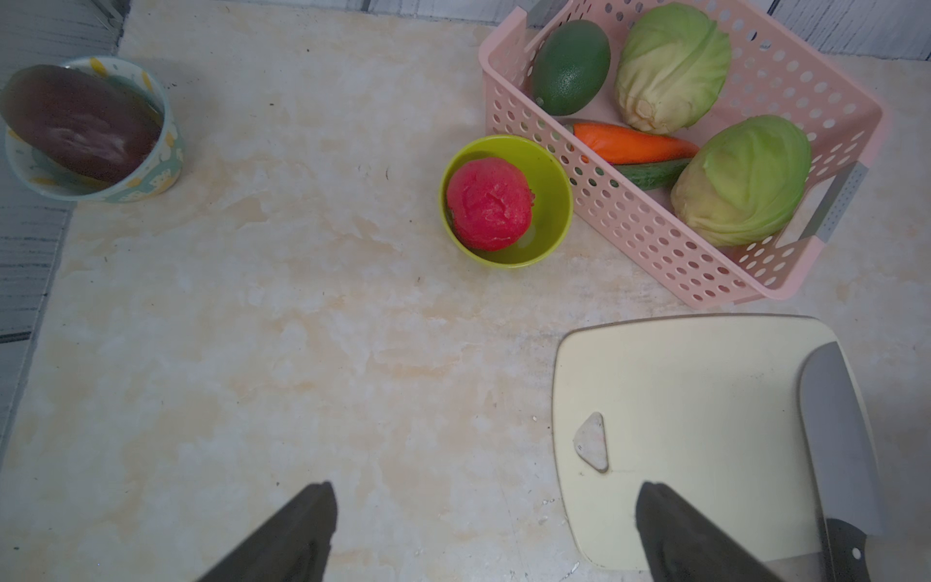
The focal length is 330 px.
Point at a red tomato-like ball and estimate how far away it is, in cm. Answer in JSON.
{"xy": [489, 197], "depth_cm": 24.5}
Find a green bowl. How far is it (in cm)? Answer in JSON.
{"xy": [548, 180], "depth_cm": 28.1}
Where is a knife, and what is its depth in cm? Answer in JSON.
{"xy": [832, 417], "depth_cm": 29.4}
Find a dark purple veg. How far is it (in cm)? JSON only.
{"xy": [92, 126], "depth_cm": 24.3}
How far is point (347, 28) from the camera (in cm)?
34.9
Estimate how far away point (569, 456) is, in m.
0.277
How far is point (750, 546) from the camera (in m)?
0.271
